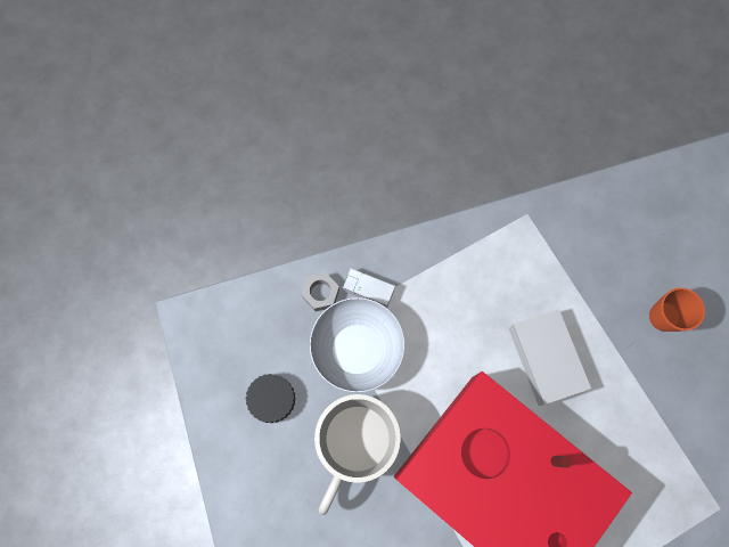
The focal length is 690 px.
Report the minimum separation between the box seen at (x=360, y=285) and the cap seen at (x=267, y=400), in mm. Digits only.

122

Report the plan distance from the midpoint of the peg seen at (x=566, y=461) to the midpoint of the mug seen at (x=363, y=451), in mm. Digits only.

204

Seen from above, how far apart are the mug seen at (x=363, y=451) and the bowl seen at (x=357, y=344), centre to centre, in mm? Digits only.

100

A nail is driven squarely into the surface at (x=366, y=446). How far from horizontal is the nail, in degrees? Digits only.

90

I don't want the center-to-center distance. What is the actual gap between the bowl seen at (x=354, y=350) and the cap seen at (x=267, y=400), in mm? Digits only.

37

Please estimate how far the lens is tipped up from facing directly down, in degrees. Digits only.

14

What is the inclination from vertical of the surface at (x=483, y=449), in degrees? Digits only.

90

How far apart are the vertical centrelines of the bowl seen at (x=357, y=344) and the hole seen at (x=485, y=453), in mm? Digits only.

176

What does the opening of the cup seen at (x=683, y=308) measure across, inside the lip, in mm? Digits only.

44

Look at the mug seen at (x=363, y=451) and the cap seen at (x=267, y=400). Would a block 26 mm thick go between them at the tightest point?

Yep

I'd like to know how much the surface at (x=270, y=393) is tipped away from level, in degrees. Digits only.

0

